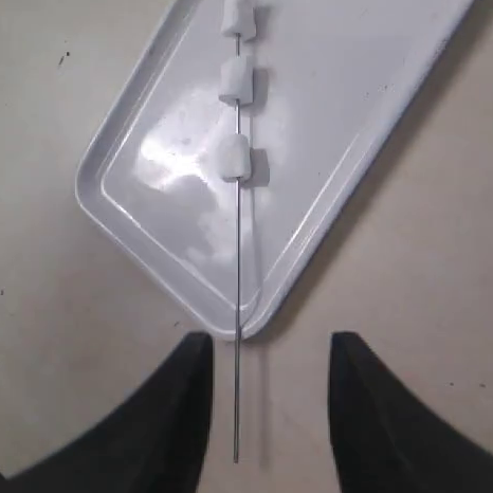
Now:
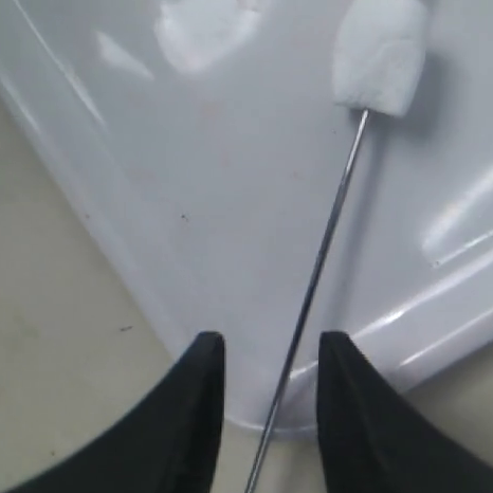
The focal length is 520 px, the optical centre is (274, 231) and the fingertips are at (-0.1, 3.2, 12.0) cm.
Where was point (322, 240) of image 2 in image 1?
[237, 241]
